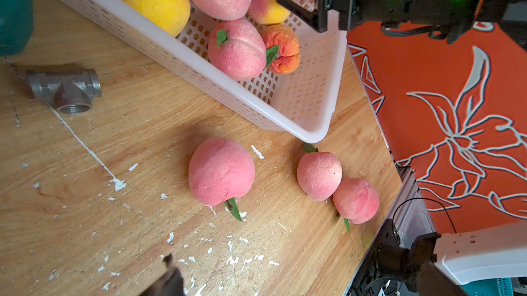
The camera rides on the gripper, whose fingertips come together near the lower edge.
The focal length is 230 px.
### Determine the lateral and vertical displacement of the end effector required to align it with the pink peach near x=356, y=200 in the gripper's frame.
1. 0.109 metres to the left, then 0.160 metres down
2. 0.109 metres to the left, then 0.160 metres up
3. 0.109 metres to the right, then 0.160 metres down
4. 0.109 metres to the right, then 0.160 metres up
3

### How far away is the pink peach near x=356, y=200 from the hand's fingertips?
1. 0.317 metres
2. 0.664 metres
1

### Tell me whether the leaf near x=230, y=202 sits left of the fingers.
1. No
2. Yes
2

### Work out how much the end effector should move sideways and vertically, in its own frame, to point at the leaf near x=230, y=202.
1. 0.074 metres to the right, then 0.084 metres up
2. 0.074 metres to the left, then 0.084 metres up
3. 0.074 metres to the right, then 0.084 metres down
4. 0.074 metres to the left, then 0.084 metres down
4

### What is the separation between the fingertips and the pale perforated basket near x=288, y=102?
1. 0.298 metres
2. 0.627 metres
1

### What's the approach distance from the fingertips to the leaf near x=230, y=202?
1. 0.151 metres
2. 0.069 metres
1

